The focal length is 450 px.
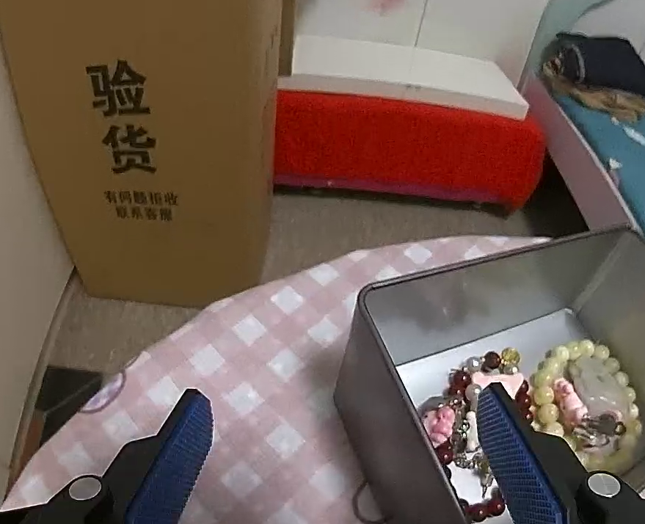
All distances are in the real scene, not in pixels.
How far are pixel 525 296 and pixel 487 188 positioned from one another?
1.164 metres

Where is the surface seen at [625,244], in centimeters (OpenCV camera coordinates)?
(13.9, -1.0, 17.5)

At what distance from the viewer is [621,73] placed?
3.350 ft

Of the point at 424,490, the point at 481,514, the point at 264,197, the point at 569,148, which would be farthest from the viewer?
the point at 569,148

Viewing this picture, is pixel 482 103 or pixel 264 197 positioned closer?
pixel 264 197

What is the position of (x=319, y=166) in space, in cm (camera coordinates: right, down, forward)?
(-0.9, -25.8, 120.4)

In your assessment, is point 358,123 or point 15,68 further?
point 358,123

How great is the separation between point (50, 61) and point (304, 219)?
81.2cm

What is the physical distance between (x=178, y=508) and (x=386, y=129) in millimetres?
1116

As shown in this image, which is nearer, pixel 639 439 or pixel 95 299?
pixel 639 439

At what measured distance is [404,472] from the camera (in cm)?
12.3

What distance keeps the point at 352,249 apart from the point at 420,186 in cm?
26.9

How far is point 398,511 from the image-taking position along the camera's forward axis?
134 mm

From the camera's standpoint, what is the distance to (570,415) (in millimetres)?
174

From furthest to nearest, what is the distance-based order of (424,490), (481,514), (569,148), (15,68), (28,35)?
(569,148) > (15,68) > (28,35) > (481,514) > (424,490)

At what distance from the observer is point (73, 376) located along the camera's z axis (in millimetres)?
891

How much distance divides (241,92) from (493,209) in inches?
38.82

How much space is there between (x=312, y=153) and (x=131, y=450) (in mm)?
1136

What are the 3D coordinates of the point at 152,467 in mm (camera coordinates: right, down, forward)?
(-34, 40, 79)

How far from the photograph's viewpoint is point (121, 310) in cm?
101.8

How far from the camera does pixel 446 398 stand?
0.185 m

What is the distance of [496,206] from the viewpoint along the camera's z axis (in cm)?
139.0

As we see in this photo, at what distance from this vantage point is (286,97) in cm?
105.5
